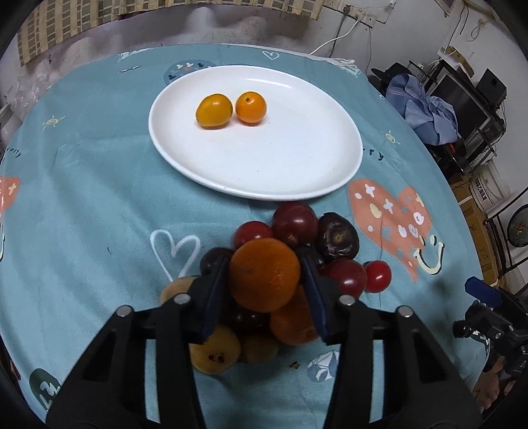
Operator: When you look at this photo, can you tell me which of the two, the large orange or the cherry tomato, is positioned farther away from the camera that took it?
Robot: the cherry tomato
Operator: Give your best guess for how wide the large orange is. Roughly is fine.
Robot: 39 millimetres
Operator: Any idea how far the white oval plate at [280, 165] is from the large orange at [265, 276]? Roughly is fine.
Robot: 136 millimetres
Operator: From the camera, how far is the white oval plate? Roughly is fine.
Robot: 209 millimetres
